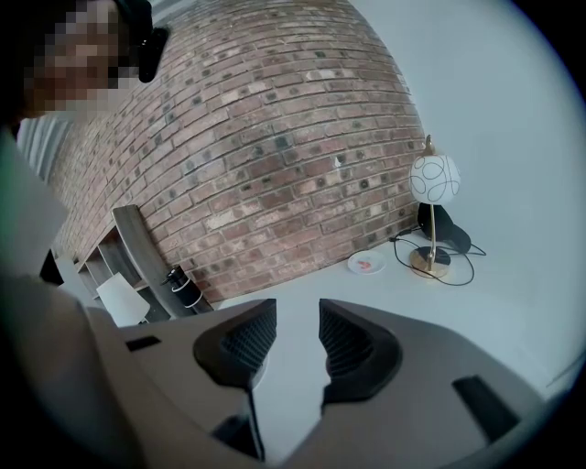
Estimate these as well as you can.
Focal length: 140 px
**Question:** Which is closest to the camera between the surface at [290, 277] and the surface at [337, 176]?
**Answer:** The surface at [337, 176], it seems.

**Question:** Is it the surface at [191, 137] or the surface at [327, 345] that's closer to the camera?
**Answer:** Going with the surface at [327, 345].

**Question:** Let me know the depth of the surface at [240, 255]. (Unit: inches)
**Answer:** 20.8 in, roughly.

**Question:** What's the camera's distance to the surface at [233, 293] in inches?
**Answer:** Close to 22.7 in.

